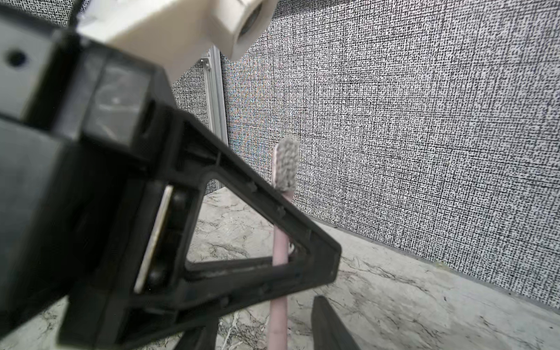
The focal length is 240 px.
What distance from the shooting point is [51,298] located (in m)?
0.051

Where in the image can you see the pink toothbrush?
(276, 323)

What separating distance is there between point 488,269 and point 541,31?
0.315 m

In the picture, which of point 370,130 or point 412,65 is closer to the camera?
point 412,65

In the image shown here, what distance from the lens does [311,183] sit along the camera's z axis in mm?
588

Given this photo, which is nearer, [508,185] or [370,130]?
[508,185]

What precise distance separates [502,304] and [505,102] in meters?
0.277

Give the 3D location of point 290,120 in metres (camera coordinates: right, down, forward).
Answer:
(0.024, -0.126, 0.589)

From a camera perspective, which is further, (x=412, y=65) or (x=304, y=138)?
(x=304, y=138)

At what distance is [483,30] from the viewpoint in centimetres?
34.4

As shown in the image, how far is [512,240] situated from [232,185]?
473 millimetres

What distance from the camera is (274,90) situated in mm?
597

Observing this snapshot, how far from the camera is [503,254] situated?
1.251 feet

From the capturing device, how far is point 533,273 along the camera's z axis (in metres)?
0.362

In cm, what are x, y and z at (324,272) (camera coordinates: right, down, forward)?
(1.8, 3.7, 9.5)

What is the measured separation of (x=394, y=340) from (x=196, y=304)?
351mm

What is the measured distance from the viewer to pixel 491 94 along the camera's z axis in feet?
1.164

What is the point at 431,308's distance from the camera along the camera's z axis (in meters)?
0.365
